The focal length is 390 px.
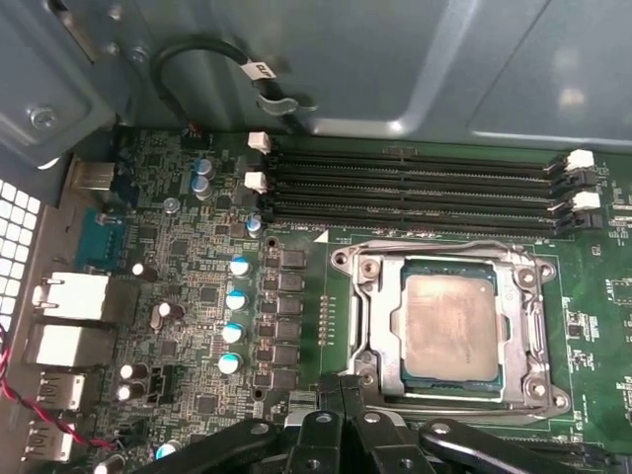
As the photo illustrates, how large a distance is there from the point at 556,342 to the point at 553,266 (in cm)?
3.4

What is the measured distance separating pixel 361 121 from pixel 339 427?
0.462 ft

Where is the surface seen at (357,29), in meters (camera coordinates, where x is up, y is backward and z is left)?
(0.075, -0.137, -0.016)

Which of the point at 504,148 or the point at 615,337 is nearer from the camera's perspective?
the point at 615,337

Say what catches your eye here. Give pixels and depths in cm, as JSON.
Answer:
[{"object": "cpu cover", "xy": [538, 321], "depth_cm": 16.7}, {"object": "green motherboard", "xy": [197, 296], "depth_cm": 17.6}]

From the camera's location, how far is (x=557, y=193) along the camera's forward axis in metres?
0.182

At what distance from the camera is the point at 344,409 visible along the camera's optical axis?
0.392ft

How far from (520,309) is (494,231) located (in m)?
0.037

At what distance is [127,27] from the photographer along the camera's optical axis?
136mm

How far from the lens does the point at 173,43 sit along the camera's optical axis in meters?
0.142

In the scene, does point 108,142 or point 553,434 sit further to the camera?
point 108,142

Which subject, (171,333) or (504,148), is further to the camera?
(504,148)

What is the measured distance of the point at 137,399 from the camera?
0.534 ft

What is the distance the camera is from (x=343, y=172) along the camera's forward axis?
7.47 inches

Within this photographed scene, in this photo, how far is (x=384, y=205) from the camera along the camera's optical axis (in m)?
0.186

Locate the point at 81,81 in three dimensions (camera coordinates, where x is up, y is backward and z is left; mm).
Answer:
(53, -128, 76)

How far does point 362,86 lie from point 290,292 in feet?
0.311

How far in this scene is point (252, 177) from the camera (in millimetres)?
171
